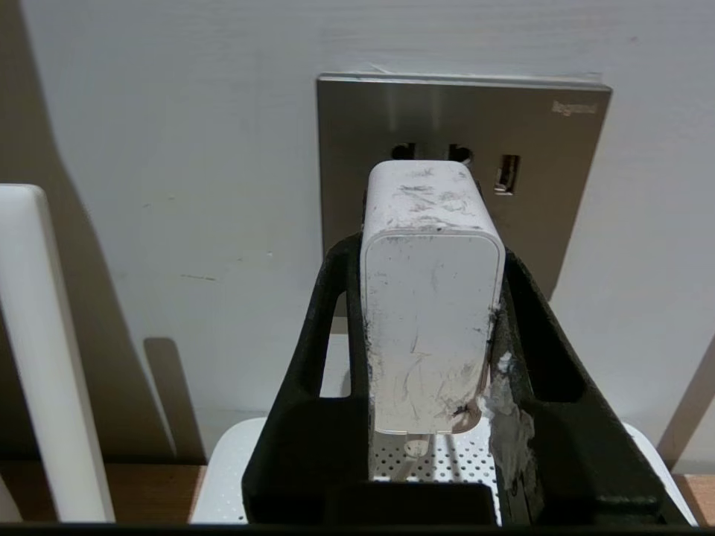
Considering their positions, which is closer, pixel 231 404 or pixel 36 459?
pixel 231 404

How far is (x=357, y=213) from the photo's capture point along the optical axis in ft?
0.546

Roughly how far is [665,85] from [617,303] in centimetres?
8.8

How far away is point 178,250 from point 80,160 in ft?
0.148

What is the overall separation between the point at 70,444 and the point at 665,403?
9.94 inches

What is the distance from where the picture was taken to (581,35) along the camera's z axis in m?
0.139

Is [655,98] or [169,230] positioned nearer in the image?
[655,98]

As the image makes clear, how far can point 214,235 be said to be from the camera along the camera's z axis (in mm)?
187

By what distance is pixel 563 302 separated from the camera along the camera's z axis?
0.196 m

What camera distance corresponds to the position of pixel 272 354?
0.223 metres

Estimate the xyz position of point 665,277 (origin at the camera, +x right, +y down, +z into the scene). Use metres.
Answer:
(0.124, 0.004, 0.186)

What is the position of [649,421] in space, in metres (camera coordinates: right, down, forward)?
(0.151, 0.079, 0.238)

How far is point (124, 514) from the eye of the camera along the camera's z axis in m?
0.246

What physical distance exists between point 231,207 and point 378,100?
0.069 m

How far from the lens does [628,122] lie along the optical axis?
0.152 meters

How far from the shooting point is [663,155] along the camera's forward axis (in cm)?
15.8

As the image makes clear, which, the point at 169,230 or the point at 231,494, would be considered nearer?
the point at 169,230

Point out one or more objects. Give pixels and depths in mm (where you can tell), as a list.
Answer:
- grey wall socket (558, 148): 150 mm
- adapter (431, 298)
